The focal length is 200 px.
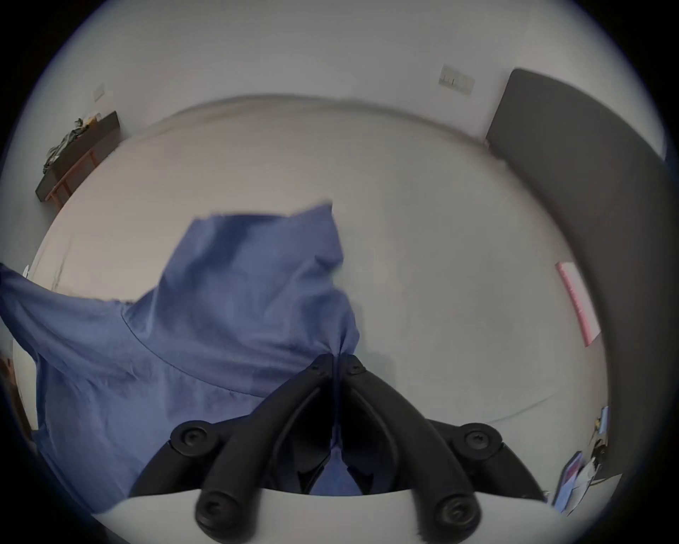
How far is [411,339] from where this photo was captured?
0.180m

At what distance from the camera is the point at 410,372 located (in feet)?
0.535

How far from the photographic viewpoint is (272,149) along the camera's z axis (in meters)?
0.340

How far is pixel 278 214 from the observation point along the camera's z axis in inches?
9.59

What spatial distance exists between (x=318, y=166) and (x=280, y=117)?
35.3 centimetres

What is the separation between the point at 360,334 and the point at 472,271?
181 mm

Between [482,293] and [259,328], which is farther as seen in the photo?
[482,293]

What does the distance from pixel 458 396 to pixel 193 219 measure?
0.383 metres

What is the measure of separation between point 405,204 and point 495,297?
0.188 metres

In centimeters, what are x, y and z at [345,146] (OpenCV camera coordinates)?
(1.3, -26.9, 37.5)

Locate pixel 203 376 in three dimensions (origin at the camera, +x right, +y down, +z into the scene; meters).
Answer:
(-0.113, 0.086, 0.128)

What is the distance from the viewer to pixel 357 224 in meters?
0.249

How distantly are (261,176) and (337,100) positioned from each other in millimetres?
705

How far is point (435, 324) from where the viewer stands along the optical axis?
0.623ft

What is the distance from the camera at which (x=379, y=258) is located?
0.225 meters

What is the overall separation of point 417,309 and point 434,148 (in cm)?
50.8

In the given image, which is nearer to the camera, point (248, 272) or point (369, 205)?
point (248, 272)

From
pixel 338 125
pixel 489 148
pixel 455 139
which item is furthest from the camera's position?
pixel 489 148

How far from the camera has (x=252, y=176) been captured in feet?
0.935

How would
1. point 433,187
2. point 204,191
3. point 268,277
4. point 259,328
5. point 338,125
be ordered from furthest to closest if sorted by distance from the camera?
1. point 338,125
2. point 433,187
3. point 204,191
4. point 268,277
5. point 259,328

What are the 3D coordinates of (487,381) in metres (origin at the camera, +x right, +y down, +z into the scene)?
(0.162, 0.119, 0.159)

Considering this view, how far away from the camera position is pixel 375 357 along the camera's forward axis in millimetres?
168

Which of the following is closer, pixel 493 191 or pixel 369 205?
pixel 369 205
